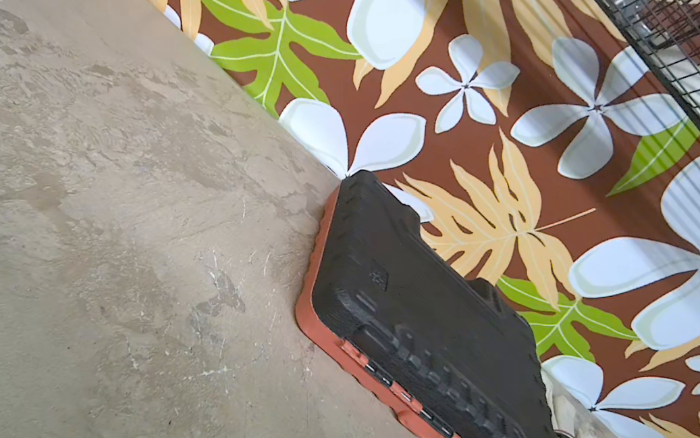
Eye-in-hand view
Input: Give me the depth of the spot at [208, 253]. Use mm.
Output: 334 millimeters
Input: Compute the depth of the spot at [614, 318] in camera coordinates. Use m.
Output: 0.67 meters
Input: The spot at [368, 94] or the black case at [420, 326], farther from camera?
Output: the spot at [368, 94]
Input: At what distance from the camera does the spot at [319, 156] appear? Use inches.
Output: 23 inches
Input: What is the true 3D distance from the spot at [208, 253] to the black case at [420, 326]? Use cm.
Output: 18 centimeters
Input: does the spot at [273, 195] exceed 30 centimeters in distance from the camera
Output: yes
